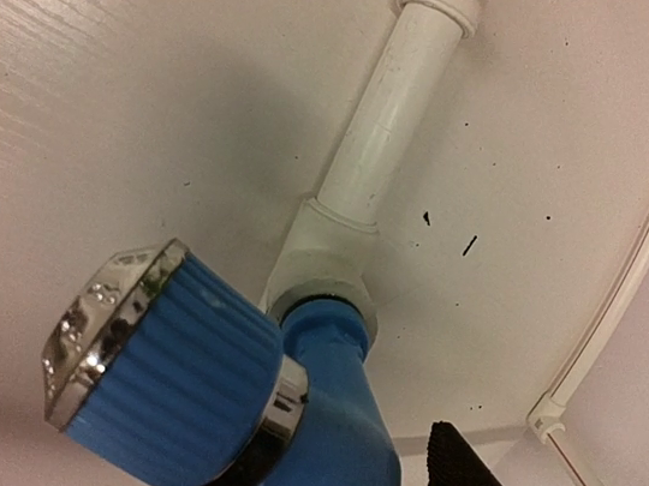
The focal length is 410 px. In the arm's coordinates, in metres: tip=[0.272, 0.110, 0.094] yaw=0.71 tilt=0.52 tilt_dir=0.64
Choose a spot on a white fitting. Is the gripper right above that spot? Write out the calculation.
White fitting: pixel (323, 245)
Spot straight below the gripper: (229, 259)
Gap right in the image ≈ 0.033 m
Gap up in the image ≈ 0.008 m
Image right, in the arm's axes = (cos(yaw), sin(yaw)) = (cos(0.71), sin(0.71)) = (0.758, 0.652)
Image up, in the arm's axes = (-sin(yaw), cos(yaw)) = (-0.652, 0.758)
Move = gap right × image right + gap up × image up = 0.033 × (0.758, 0.652) + 0.008 × (-0.652, 0.758) = (0.020, 0.028) m
New position = tip + move = (0.272, 0.110) + (0.020, 0.028) = (0.292, 0.138) m
Distance to move = √(0.020² + 0.028²) = 0.034 m
Lined up (within 0.02 m)? 0.034 ≥ 0.02, so no
